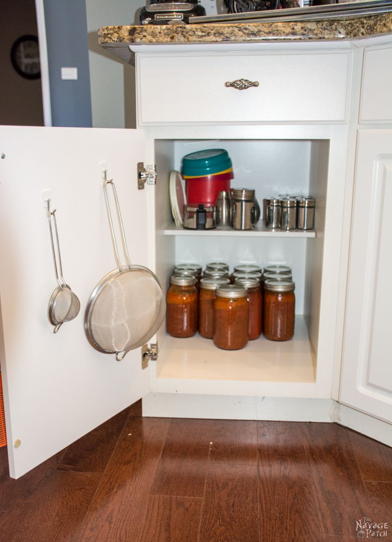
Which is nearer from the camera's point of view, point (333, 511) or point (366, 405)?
point (333, 511)

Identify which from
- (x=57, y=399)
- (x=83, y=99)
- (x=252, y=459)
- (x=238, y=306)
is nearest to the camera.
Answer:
(x=57, y=399)

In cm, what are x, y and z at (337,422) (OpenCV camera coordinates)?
(39, 42, 141)

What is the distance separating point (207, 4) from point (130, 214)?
942mm

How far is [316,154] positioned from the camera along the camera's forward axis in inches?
62.1

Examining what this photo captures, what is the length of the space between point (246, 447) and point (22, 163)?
2.87 ft

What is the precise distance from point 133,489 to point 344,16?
1.14m

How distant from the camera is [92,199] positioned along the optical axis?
1062 mm

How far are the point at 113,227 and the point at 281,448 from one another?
70 cm

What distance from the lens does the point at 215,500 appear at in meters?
1.08

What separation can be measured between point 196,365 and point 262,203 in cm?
64

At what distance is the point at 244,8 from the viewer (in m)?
1.40

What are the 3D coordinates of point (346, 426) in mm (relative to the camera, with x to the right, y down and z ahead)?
(415, 429, 1391)

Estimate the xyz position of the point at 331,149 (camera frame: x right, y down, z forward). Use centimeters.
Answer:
(33, -29, 122)

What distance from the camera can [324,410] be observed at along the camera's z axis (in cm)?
141

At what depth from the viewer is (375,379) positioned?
1.23 metres

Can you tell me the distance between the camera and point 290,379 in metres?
1.37

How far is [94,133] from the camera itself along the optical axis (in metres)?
1.05

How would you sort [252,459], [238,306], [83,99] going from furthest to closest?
1. [83,99]
2. [238,306]
3. [252,459]

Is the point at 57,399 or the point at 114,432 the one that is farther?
the point at 114,432

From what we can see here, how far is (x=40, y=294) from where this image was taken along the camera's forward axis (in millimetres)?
960

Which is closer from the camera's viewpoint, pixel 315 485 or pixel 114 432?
pixel 315 485

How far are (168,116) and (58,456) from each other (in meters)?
0.88
